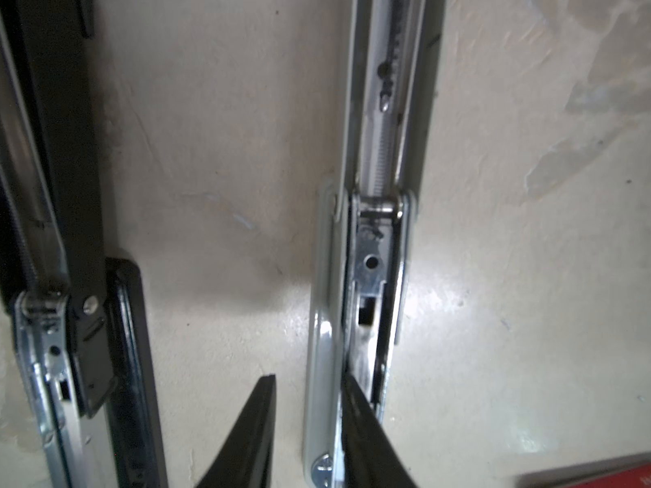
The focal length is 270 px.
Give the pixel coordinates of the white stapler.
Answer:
(379, 253)

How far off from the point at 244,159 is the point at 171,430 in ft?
0.44

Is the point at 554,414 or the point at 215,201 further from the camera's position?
the point at 554,414

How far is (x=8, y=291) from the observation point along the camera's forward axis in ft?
0.26

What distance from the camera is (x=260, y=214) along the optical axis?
104 mm

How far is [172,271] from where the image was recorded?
4.29 inches

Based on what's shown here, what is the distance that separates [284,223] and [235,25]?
6.3cm

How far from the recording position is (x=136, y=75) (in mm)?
86

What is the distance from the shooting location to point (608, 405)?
0.466 ft

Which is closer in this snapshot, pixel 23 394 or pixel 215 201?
pixel 215 201

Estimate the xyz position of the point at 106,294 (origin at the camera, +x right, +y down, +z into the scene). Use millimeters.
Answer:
(-85, 18, 100)

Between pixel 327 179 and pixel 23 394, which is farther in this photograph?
pixel 23 394

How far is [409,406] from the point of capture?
0.14 m

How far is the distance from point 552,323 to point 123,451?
20.3 centimetres

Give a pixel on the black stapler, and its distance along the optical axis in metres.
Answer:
(57, 253), 0.078 metres

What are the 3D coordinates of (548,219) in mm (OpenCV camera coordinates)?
(85, -9, 111)

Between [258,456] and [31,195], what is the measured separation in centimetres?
9.2

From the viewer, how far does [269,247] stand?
10.8cm

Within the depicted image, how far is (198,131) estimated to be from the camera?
0.09 metres
